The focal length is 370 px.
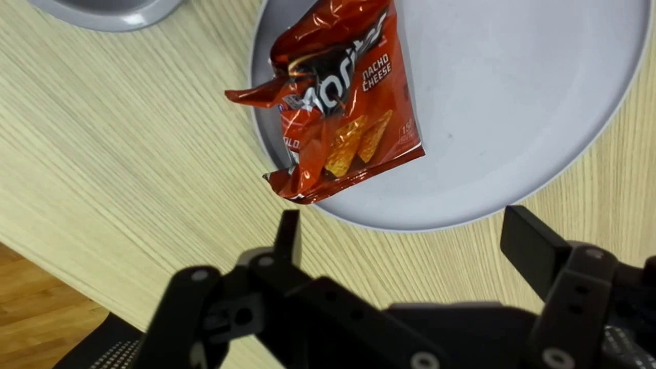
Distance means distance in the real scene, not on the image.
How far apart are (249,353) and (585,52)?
47.2cm

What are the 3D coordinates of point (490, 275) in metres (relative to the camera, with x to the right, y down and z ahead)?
(0.178, 0.107, 0.419)

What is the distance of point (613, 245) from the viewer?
40.2 centimetres

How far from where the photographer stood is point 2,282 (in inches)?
55.46

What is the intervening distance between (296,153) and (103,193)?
17.7 cm

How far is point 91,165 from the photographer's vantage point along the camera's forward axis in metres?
0.286

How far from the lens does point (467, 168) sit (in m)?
0.313

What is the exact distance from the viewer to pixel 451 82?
0.867ft

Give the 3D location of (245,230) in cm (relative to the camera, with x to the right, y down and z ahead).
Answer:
(-7.9, 4.6, 34.3)

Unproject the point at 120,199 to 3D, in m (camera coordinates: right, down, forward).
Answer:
(-0.175, 0.016, 0.309)

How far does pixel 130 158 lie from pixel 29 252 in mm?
154

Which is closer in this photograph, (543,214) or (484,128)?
(484,128)

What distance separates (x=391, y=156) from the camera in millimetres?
274

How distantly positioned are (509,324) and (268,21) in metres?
0.199

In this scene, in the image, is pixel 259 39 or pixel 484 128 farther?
pixel 484 128

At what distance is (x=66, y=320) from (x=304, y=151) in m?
1.852

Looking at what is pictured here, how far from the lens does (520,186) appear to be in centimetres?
32.2

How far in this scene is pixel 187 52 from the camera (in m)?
0.240

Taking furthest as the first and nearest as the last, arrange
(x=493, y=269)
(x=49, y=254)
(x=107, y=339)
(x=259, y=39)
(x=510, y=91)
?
(x=107, y=339)
(x=493, y=269)
(x=49, y=254)
(x=510, y=91)
(x=259, y=39)

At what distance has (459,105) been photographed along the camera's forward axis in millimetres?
276

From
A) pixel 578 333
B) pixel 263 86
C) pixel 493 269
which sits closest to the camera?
pixel 578 333

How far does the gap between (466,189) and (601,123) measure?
10.9 cm

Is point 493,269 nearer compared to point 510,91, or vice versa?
point 510,91
